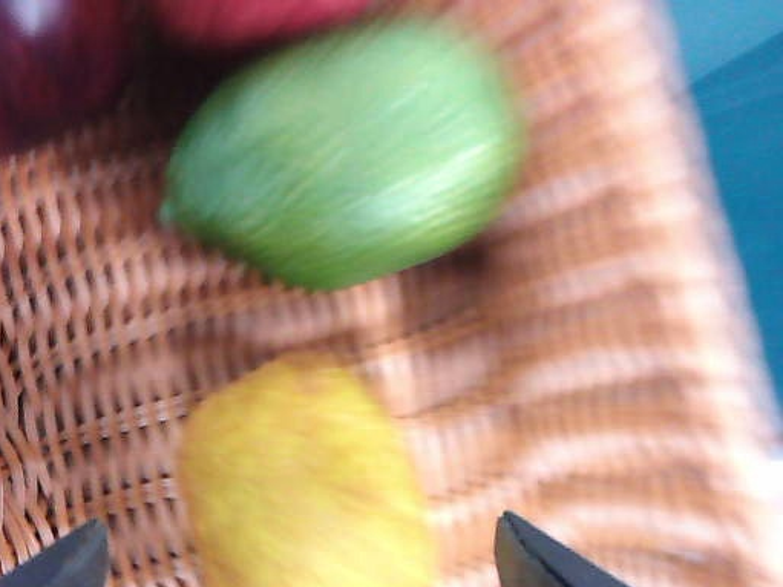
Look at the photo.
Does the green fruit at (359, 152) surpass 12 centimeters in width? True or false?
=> false
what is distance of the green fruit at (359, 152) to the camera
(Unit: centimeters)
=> The camera is separated from the green fruit at (359, 152) by 14.8 centimeters.
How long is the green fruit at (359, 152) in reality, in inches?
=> At its longest, the green fruit at (359, 152) measures roughly 3.4 inches.
